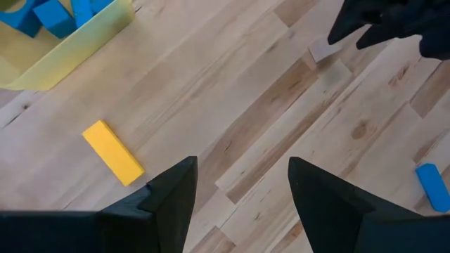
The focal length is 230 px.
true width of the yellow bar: 3.3 cm
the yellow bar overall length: 9.0 cm
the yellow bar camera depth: 29.5 cm
